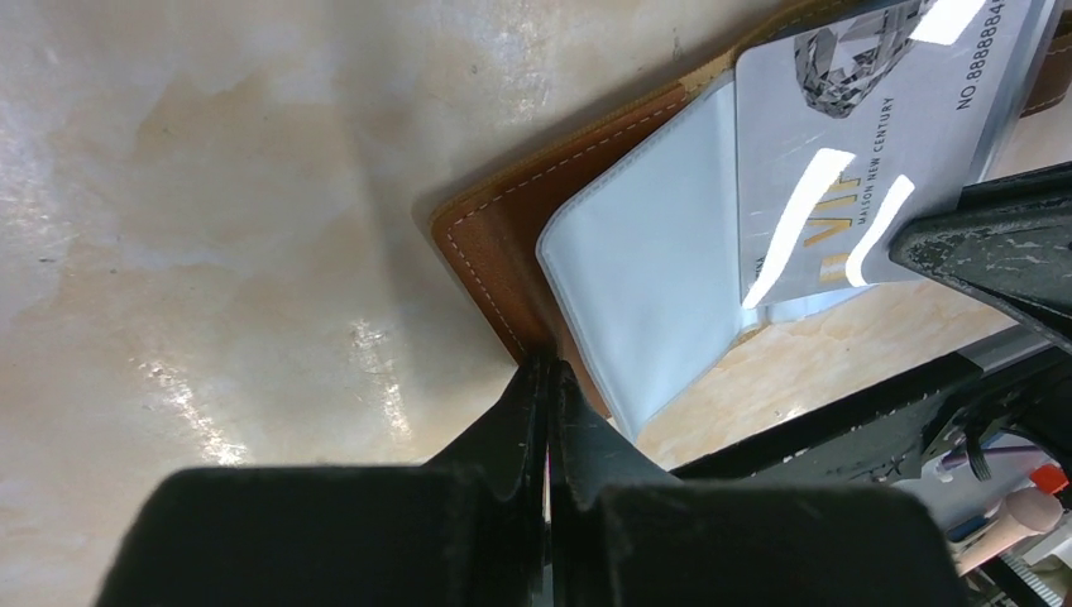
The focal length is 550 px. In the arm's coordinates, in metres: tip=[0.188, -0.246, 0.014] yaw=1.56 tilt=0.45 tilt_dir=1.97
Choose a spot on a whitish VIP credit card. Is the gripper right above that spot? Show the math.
Whitish VIP credit card: pixel (869, 94)
Spot straight below the gripper: (536, 360)
Offset right in the image ≈ 0.071 m
Offset up in the image ≈ 0.070 m
Image right, in the arm's axes = (cos(yaw), sin(yaw)) = (cos(1.56), sin(1.56)) = (0.011, 1.000)
Image up, in the arm's axes = (-sin(yaw), cos(yaw)) = (-1.000, 0.011)
Move = offset right · image right + offset up · image up = 0.071 · (0.011, 1.000) + 0.070 · (-1.000, 0.011) = (-0.069, 0.072) m
New position = tip + move = (0.188, -0.246) + (-0.069, 0.072) = (0.119, -0.174) m
Distance to move = √((-0.069)² + 0.072²) = 0.100 m
Lined up (within 0.02 m)? 0.100 ≥ 0.02, so no
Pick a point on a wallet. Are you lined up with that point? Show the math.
Wallet: pixel (489, 224)
Spot straight below the gripper: (536, 360)
Offset right in the image ≈ -0.012 m
Offset up in the image ≈ 0.049 m
Image right, in the arm's axes = (cos(yaw), sin(yaw)) = (cos(1.56), sin(1.56)) = (0.011, 1.000)
Image up, in the arm's axes = (-sin(yaw), cos(yaw)) = (-1.000, 0.011)
Move = offset right · image right + offset up · image up = -0.012 · (0.011, 1.000) + 0.049 · (-1.000, 0.011) = (-0.049, -0.011) m
New position = tip + move = (0.188, -0.246) + (-0.049, -0.011) = (0.139, -0.257) m
Distance to move = √((-0.049)² + (-0.011)²) = 0.050 m
Lined up (within 0.02 m)? 0.050 ≥ 0.02, so no
